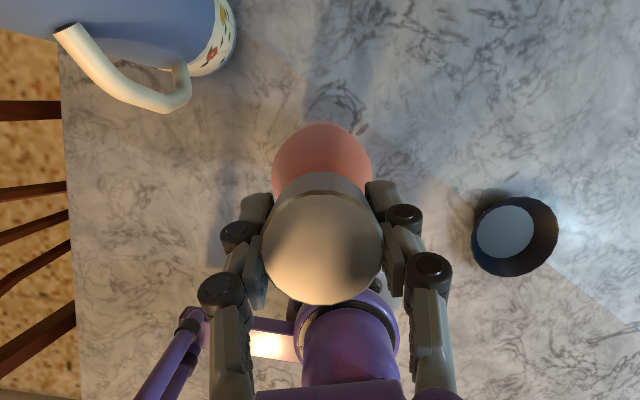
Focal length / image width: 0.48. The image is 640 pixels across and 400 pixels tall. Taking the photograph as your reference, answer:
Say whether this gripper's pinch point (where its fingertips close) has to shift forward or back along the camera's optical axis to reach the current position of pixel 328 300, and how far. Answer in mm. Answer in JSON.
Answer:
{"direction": "back", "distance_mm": 20}

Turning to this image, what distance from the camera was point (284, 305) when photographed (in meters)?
0.46

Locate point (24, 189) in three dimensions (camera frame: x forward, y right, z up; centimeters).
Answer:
(44.0, -40.6, 1.4)

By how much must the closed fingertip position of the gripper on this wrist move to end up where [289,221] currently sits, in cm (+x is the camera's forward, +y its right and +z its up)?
(-2.8, -1.0, 0.2)

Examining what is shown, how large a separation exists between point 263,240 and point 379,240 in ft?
0.12

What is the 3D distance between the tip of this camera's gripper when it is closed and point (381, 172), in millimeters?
290

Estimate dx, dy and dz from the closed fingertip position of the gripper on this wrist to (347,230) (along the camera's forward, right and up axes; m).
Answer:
(-0.027, 0.008, -0.001)

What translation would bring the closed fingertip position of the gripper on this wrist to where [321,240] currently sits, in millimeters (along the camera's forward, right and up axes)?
(-26, 0, -5)

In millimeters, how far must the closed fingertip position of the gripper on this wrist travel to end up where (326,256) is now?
27

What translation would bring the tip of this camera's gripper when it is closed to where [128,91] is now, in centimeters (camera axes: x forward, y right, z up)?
(5.6, -11.2, 7.2)

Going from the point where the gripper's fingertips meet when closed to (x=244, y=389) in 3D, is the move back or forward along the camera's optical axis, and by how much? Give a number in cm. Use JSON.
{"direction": "back", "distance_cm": 5.5}

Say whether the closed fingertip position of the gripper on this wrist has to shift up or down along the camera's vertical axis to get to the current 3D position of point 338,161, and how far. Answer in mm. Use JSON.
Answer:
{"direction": "up", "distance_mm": 28}

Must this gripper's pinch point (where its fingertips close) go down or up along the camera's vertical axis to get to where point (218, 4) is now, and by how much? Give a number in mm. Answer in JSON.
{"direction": "up", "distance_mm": 187}

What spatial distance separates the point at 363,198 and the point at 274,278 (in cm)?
4.2

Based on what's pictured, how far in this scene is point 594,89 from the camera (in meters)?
0.38

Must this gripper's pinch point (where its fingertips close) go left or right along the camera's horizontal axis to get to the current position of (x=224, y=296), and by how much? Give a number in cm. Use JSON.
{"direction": "left", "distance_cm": 2.7}

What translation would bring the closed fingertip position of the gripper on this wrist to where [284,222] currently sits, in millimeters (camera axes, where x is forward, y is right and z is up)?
(-28, -12, 1)

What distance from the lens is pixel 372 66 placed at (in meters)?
0.37

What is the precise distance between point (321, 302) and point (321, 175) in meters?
0.05

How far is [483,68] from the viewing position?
0.37 meters
